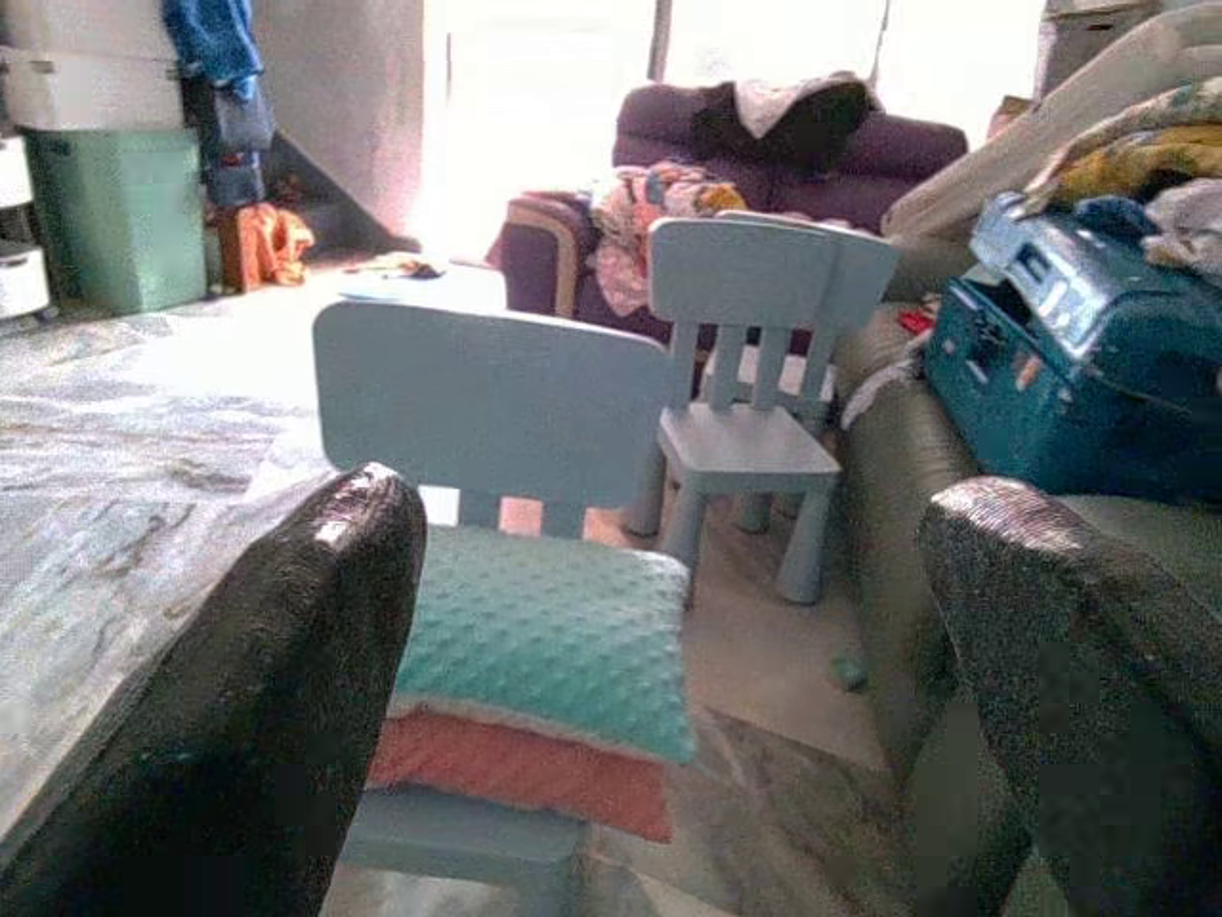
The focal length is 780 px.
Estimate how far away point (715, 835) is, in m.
1.059
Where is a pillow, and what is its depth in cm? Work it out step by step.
Location: (506, 765)
Edges: (519, 806), (532, 734)
Size in pixels = sqrt((532 - 519)^2 + (806 - 734)^2) = 73 px
Real size: about 6.3 cm
Distance = focal length * real size / size in pixels = 780 * 6.3 / 73 = 67.3 cm
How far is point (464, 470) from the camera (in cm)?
86.2
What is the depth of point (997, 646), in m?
0.086
